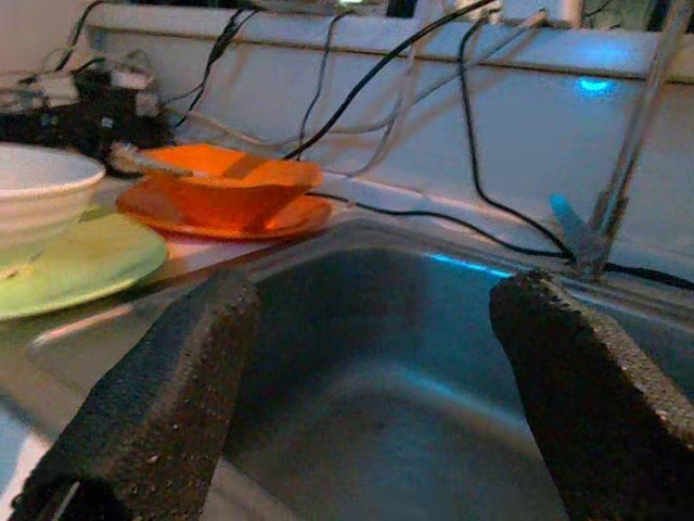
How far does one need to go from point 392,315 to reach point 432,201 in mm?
163

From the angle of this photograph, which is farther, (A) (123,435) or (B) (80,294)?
(B) (80,294)

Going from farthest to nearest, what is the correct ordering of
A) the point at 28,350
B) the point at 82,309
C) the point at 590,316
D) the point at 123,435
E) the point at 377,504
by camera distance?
the point at 377,504
the point at 82,309
the point at 28,350
the point at 590,316
the point at 123,435

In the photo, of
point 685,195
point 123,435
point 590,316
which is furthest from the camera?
point 685,195

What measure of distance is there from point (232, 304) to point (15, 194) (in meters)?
0.204

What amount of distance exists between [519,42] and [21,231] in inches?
18.06

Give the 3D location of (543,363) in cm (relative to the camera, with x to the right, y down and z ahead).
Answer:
(3.7, 2.0, 8.2)

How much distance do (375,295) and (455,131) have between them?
0.217m

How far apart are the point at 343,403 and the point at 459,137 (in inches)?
12.99

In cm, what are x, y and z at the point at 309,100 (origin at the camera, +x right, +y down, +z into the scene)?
(-4.9, -21.2, 58.9)

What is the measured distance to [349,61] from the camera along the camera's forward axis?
545mm

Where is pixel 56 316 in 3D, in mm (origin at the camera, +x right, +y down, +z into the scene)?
(-162, 33, 243)

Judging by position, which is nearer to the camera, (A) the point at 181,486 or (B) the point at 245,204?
(A) the point at 181,486

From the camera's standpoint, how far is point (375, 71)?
0.469 meters

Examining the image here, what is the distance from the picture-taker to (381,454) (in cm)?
41.9

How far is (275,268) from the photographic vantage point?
37.4 cm

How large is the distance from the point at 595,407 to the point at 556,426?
0.037ft

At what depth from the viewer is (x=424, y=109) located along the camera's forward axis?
52.1cm

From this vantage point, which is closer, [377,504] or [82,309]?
[82,309]

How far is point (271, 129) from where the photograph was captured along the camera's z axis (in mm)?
632

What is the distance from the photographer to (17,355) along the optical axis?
21.0 centimetres

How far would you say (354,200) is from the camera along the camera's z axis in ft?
1.951

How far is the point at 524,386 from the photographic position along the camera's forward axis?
0.089m
